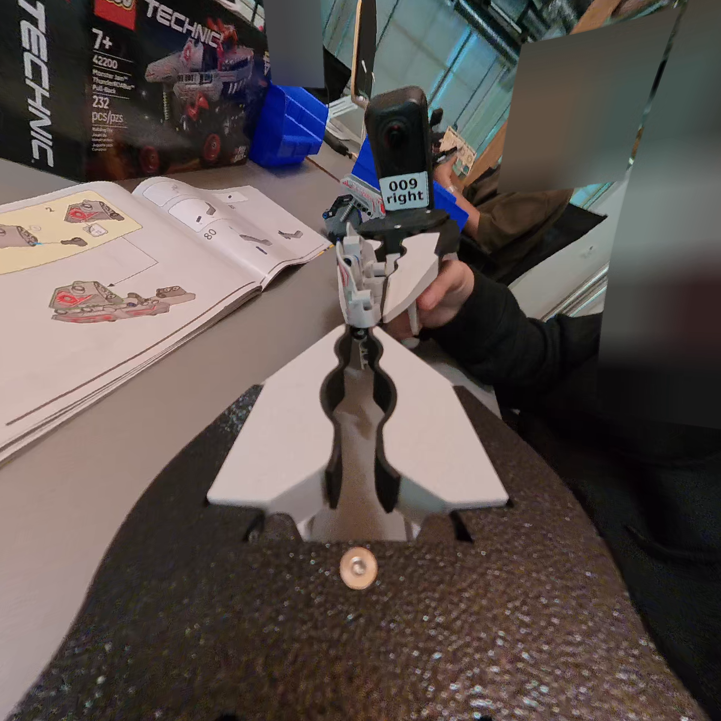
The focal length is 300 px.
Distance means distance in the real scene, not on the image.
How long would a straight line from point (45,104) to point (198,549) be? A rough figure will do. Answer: 30 cm
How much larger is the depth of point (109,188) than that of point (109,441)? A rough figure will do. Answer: 8 cm
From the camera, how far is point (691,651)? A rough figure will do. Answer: 18 cm
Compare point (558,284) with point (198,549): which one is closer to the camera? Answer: Point (198,549)
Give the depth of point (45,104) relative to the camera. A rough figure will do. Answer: 19 cm
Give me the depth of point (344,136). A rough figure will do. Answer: 120 cm
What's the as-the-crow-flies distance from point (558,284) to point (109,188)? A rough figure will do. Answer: 417 cm
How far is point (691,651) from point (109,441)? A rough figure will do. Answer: 34 cm
